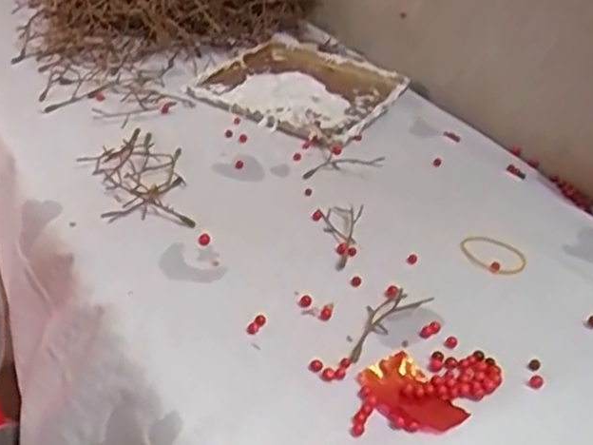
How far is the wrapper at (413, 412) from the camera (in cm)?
42.1
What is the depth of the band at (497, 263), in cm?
55.2
